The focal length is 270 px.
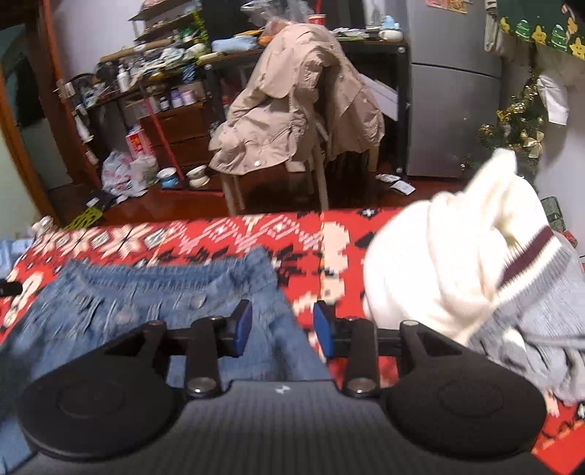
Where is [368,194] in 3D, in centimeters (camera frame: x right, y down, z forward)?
(40.8, -21.9, 123.1)

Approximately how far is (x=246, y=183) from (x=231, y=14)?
0.953 metres

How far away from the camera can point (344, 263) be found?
0.259 metres

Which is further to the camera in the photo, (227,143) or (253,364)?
(227,143)

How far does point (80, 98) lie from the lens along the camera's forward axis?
4.550ft

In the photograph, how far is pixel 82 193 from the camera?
76.22 inches

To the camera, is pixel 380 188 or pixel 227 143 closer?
pixel 227 143

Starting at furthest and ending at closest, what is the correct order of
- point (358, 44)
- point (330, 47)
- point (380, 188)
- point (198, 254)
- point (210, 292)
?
1. point (380, 188)
2. point (358, 44)
3. point (330, 47)
4. point (198, 254)
5. point (210, 292)

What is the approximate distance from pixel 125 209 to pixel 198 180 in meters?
0.553

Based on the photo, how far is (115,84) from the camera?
1417 millimetres

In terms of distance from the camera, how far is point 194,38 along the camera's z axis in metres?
1.259

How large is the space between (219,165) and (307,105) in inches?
12.67

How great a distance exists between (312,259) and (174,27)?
188.6cm

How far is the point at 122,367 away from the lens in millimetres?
54

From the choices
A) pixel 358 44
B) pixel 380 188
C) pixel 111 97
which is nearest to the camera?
pixel 358 44

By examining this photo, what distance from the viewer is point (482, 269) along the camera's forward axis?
116 mm

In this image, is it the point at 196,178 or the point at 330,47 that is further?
the point at 196,178

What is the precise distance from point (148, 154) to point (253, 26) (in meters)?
1.109

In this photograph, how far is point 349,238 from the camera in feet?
0.938

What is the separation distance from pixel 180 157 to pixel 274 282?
5.160ft

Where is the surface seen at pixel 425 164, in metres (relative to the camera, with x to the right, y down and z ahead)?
(0.709, -0.377, 1.173)

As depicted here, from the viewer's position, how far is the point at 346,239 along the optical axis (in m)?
0.287

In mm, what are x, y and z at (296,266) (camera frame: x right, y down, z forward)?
(14, 26, 267)
